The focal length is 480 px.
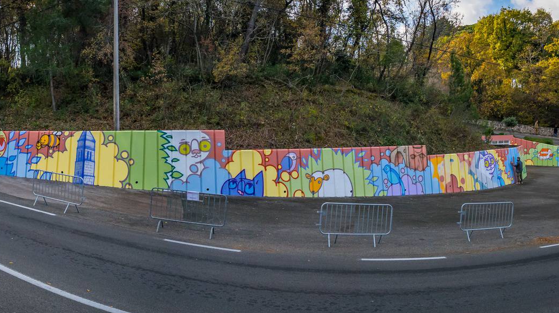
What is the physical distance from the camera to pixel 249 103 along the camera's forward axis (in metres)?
26.8

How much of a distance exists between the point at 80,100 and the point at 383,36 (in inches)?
808

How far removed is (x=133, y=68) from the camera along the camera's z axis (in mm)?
31160

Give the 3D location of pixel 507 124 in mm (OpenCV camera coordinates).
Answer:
(27047, -3897, 56737)

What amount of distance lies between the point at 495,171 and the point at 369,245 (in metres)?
16.2

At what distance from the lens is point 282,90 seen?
94.8ft

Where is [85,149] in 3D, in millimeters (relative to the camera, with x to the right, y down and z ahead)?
(-7824, -331, 19261)

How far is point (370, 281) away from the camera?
938cm

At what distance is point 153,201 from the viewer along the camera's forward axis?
54.4 ft

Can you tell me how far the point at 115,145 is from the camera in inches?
735

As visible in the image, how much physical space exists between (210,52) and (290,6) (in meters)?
6.29

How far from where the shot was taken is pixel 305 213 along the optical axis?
16.1 metres

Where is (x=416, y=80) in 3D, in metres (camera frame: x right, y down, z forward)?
(10.09, -5.64, 34.92)

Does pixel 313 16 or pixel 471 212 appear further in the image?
pixel 313 16

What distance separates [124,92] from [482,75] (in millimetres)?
51203

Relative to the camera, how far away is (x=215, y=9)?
99.9ft

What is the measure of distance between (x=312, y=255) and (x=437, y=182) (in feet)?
40.9

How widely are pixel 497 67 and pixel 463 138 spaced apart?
139ft

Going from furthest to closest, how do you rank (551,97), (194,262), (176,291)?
(551,97) → (194,262) → (176,291)

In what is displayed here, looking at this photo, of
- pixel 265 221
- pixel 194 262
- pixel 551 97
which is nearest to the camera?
pixel 194 262

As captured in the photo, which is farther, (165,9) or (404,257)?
(165,9)

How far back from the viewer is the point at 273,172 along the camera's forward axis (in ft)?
61.1
